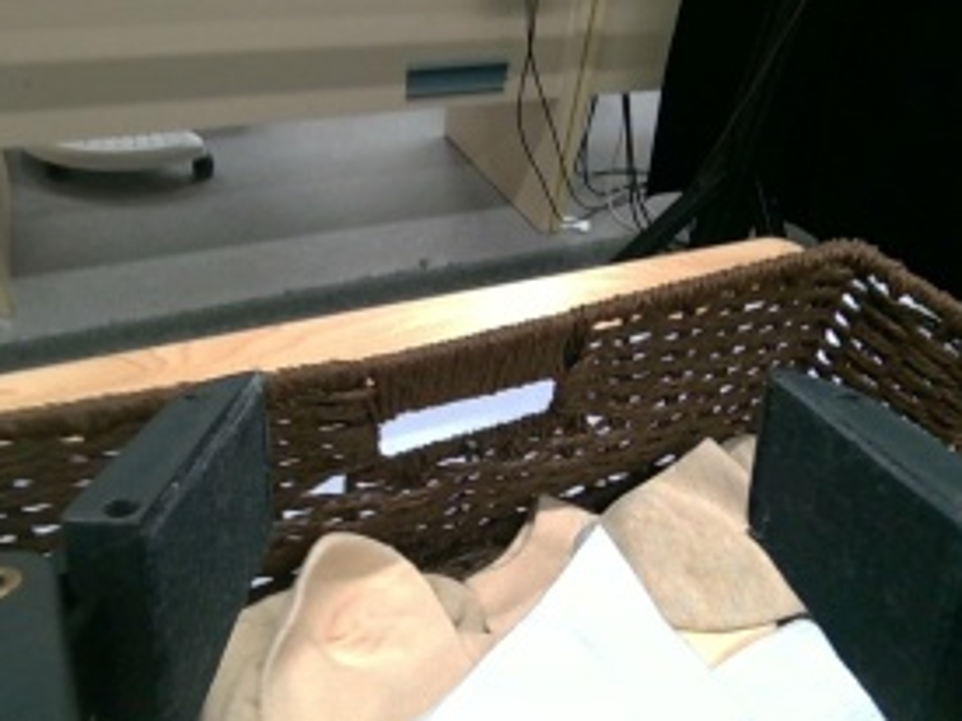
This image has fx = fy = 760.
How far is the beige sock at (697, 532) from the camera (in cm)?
32.2
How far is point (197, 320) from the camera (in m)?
1.457
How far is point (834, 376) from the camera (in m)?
0.356
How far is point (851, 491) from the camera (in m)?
0.081
